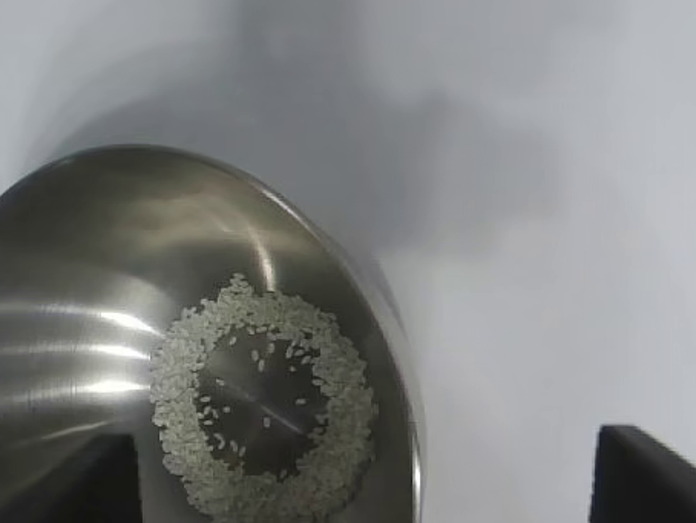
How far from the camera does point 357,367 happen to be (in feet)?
0.820

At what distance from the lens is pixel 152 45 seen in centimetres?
28.7

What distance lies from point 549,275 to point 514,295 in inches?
0.48

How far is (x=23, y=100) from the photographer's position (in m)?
0.304

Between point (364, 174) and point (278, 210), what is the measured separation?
5.9cm

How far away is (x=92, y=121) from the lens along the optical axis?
29.3cm

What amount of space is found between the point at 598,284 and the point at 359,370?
0.255 feet

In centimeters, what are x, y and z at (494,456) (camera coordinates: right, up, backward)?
(4.5, -6.0, -24.0)

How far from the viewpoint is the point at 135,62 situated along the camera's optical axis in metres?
0.289

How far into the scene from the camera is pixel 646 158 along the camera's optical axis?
0.759 feet

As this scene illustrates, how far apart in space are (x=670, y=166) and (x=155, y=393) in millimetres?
180

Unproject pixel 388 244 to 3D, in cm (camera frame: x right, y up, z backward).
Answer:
(1.3, 0.5, -25.4)

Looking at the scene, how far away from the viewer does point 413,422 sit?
176 millimetres

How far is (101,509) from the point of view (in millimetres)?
104

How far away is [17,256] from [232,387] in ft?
0.268

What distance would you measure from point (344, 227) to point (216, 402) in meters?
0.073

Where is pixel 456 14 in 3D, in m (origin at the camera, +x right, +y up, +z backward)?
(0.034, 0.078, -0.252)

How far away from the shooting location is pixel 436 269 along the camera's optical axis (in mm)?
249
